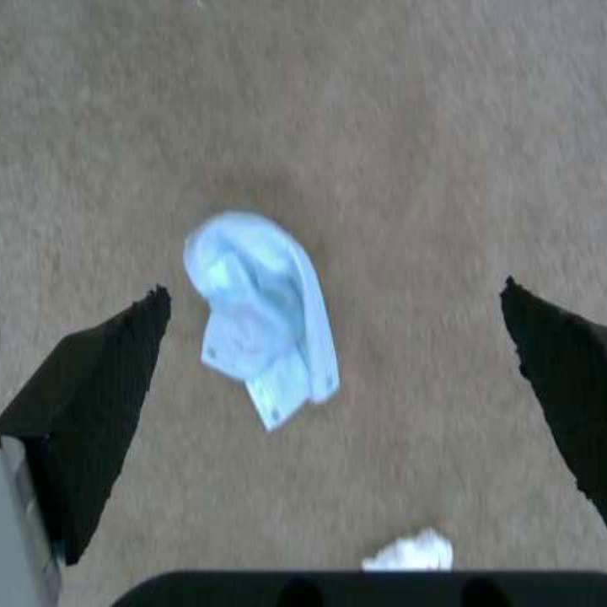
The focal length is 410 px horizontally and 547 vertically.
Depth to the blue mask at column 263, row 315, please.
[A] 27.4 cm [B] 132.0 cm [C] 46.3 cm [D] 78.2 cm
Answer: A
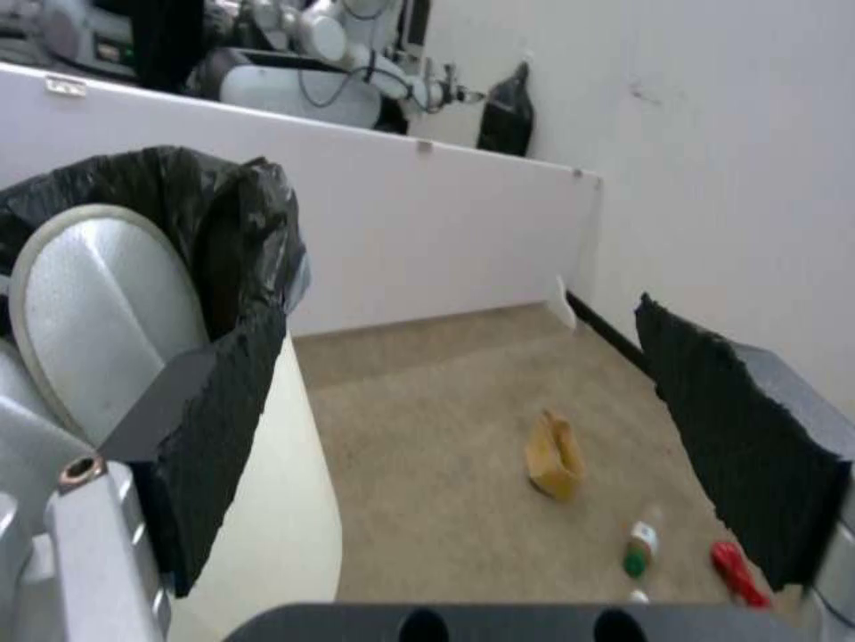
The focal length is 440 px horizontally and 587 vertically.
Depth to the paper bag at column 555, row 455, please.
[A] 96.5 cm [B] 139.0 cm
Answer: A
